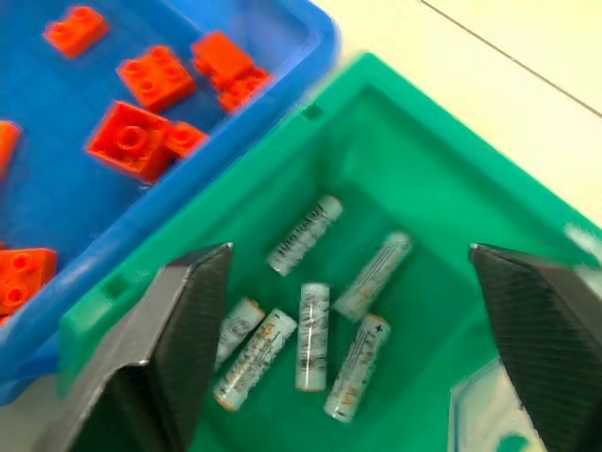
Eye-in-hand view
(1) Jaw opening for the batteries at (312, 333)?
Solution: 1.5 centimeters
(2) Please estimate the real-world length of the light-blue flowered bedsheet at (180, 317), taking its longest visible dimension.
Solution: not in the image
